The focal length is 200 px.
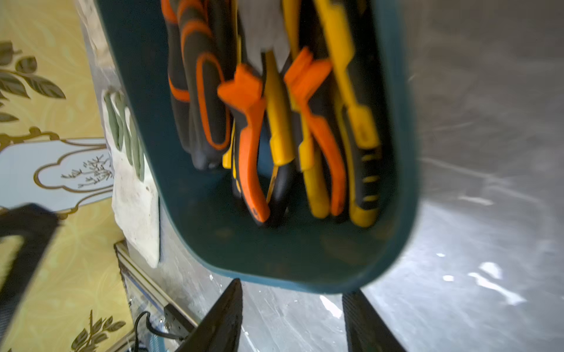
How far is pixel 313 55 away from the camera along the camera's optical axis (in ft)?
0.30

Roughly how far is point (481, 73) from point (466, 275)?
0.10 metres

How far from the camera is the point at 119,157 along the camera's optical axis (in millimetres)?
299

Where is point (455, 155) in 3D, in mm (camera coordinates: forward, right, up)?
(105, 89, 10)

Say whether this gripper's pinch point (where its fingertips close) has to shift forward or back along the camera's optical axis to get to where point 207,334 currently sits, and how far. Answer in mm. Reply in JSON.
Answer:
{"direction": "back", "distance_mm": 32}

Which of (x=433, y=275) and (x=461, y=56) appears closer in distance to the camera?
(x=461, y=56)

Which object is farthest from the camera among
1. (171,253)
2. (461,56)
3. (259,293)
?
(171,253)

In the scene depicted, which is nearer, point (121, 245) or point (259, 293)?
point (259, 293)

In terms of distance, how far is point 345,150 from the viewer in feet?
0.34

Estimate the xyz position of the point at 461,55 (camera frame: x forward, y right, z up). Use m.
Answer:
(0.095, 0.083, 0.054)

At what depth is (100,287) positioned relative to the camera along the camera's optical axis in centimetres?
44.2

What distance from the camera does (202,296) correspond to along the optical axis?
11.22 inches

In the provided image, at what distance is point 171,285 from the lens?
13.07 inches

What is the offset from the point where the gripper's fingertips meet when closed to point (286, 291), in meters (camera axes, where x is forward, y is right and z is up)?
(0.100, -0.002, -0.055)

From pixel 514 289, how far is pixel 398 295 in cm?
5.9

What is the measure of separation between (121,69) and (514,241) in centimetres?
25.1

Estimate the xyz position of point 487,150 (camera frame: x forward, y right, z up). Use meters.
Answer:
(0.098, 0.099, 0.012)

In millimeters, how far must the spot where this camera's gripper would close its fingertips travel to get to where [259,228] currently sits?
47

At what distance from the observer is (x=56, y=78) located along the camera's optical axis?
305 mm

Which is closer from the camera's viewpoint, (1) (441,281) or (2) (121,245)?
(1) (441,281)

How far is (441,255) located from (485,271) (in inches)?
0.82

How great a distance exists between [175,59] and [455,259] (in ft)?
0.65

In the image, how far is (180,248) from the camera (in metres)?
0.28

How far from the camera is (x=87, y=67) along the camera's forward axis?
32.7cm

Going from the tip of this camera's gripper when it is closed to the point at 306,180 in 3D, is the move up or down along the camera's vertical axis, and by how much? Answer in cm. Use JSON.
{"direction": "up", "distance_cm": 4.9}

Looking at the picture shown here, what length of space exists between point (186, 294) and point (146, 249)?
0.10m

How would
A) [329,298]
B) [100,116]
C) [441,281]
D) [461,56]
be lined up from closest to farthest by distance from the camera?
[461,56]
[441,281]
[329,298]
[100,116]
